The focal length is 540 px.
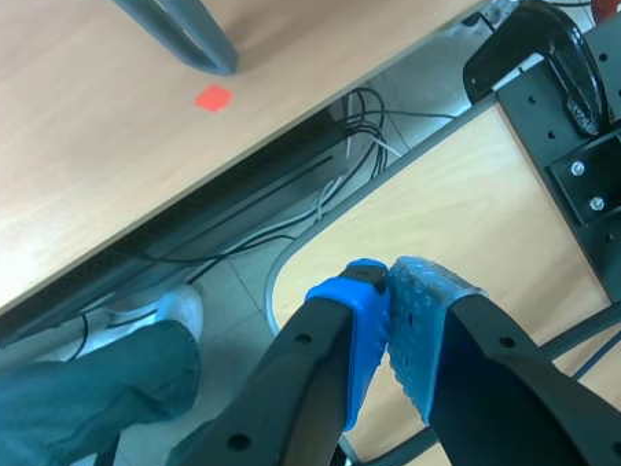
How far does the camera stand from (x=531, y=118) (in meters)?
0.404

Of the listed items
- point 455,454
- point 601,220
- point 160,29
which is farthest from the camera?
point 601,220

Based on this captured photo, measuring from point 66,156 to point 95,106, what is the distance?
0.156 ft

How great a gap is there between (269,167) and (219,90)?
0.168 m

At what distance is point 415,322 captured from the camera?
113 mm

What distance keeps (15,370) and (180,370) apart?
317 millimetres

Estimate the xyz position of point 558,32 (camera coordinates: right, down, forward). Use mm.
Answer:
(173, -140, 374)

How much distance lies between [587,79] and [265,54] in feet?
0.787

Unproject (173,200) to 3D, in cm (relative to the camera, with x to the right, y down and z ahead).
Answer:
(-11.5, -2.7, 46.5)

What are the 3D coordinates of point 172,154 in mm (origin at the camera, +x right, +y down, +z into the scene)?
(-112, -63, 452)

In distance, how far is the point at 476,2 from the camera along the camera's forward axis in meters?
0.424

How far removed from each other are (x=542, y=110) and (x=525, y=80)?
2.6 cm

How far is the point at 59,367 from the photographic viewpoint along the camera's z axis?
2.846 feet

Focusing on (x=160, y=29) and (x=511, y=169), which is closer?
(x=160, y=29)

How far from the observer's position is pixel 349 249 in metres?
0.427

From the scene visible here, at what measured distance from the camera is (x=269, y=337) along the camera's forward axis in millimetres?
1180

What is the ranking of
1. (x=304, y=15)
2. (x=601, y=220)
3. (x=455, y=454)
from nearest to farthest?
(x=455, y=454)
(x=601, y=220)
(x=304, y=15)

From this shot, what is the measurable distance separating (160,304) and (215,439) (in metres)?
1.112

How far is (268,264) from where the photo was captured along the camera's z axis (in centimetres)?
117.4

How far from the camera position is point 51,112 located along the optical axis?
0.458 metres

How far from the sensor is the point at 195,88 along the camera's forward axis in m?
0.444

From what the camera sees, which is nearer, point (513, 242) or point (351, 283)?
point (351, 283)

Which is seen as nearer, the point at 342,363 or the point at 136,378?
the point at 342,363
